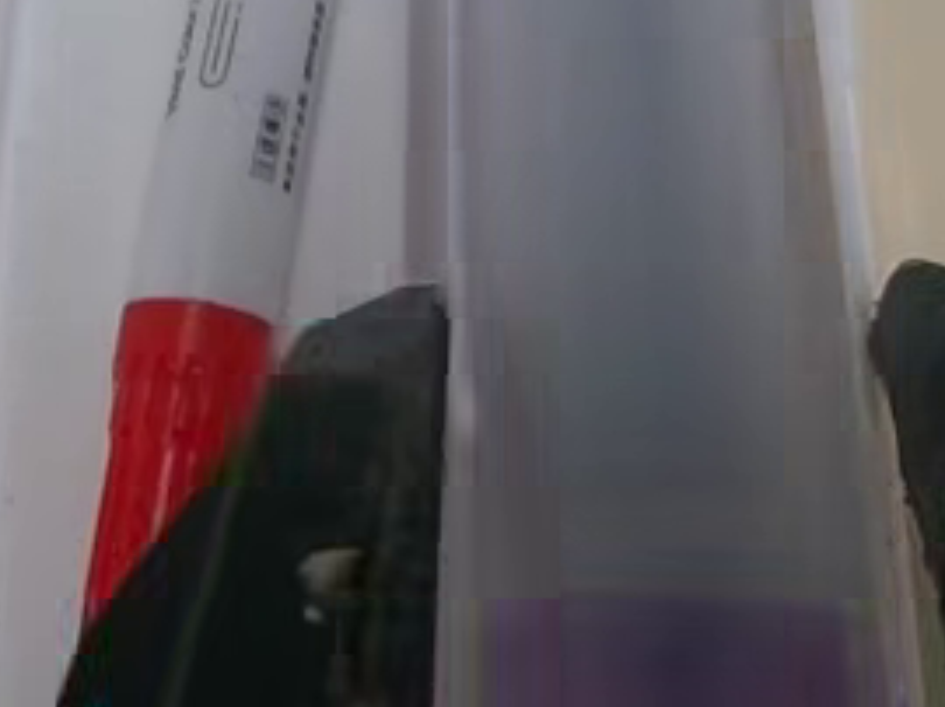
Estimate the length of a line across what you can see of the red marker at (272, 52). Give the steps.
Physical size ≈ 1.3 cm
Edges: (183, 34), (323, 63)
Size in the image = √((323 - 183)² + (63 - 34)²) = 143 px
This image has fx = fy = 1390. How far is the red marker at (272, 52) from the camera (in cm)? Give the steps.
Distance from the camera = focal length × physical size / size in the image = 1390 × 1.3 / 143 = 12.6 cm
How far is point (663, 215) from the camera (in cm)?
12.5
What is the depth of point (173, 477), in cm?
11.1
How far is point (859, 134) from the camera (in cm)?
12.3
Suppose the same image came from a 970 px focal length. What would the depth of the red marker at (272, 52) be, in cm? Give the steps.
Distance from the camera = focal length × physical size / size in the image = 970 × 1.3 / 143 = 8.8 cm
